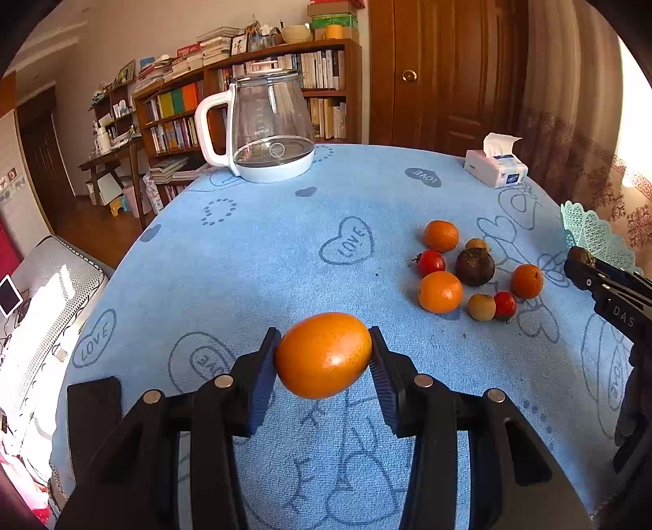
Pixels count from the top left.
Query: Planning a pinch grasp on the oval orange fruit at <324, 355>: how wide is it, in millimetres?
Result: 42 mm
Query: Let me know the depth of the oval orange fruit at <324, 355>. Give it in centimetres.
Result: 9.2 cm
